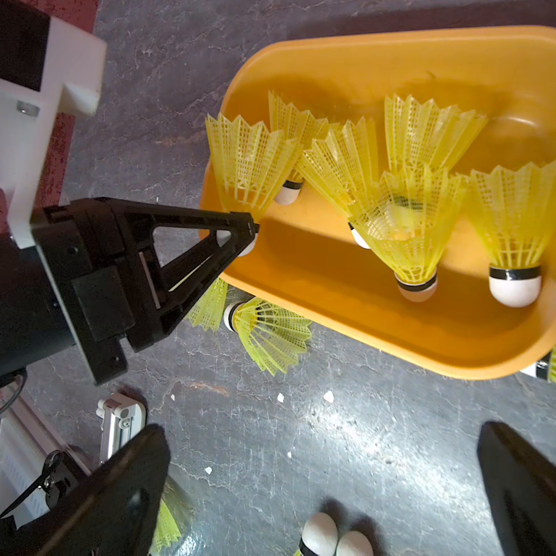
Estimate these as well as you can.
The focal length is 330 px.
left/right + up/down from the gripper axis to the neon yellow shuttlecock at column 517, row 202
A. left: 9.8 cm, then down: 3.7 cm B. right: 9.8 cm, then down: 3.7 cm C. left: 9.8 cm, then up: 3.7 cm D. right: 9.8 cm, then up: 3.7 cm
D
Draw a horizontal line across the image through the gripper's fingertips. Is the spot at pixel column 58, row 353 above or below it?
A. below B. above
B
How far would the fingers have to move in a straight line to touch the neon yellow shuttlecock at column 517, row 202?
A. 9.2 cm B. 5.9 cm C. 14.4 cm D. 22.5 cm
C
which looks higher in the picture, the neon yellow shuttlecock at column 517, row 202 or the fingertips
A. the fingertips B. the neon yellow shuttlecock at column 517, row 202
B
